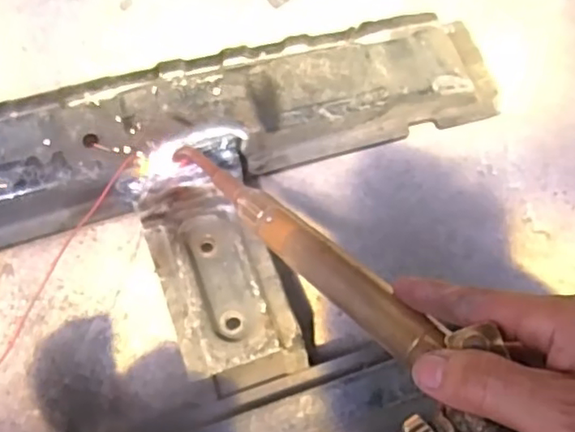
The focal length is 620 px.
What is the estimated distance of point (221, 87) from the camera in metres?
0.545

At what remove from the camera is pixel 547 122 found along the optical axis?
667mm

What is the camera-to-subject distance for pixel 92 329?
56.7 centimetres

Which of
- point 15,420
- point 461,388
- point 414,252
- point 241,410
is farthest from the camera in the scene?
point 414,252

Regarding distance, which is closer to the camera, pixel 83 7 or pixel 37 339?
pixel 37 339

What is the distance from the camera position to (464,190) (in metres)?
0.640

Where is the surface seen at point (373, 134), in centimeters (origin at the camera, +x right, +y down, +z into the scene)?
(8.2, -7.8, 60.8)

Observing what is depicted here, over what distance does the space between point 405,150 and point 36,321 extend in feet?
1.302

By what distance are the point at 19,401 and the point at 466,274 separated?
43.2 centimetres

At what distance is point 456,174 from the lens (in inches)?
25.34

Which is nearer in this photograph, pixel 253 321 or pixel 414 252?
pixel 253 321

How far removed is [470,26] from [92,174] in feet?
1.441

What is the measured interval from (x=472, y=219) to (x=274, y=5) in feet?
1.017

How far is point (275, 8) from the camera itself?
0.686m

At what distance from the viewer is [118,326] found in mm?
570

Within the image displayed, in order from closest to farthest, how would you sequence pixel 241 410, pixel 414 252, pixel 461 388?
pixel 461 388 → pixel 241 410 → pixel 414 252

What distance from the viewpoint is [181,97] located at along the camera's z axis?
0.534 m

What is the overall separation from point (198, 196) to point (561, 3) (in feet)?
1.551

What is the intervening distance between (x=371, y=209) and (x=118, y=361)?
28.0 centimetres

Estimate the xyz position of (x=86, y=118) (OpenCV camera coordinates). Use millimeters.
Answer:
(-171, -83, 520)

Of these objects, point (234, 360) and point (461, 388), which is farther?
point (234, 360)

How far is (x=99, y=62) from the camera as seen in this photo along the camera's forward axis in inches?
25.87

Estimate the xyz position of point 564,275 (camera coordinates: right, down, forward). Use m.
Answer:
(0.265, 0.057, 0.619)
